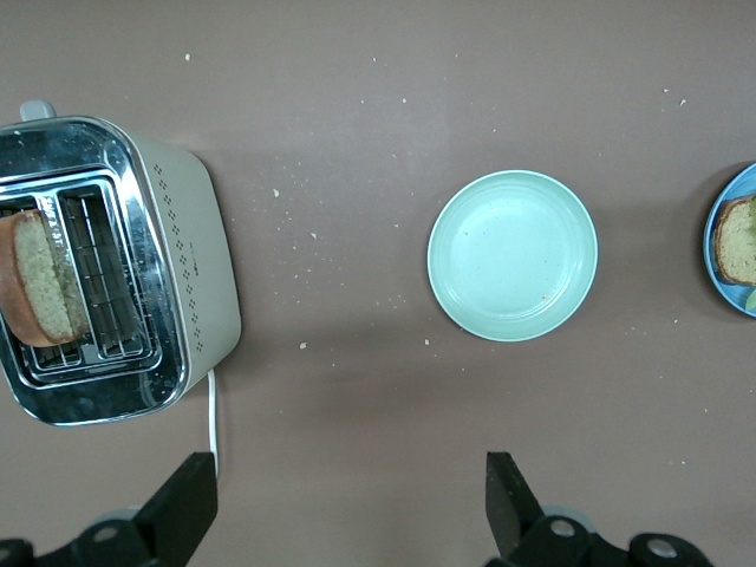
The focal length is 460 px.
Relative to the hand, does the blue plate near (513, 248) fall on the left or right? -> right
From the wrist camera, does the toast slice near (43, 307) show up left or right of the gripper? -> left
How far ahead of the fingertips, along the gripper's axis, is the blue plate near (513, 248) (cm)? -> 38.9
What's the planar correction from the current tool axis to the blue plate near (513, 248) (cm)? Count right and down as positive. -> [16.6, -7.6]
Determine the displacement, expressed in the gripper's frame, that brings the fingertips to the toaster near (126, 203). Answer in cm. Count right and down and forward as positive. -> [-19.0, -11.1, 20.3]
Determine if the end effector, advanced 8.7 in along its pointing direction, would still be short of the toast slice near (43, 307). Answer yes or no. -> No.
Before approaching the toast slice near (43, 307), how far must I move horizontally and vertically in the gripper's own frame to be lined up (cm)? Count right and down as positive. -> [-24.1, -3.3]
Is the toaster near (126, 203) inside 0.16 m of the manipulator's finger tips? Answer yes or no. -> No.
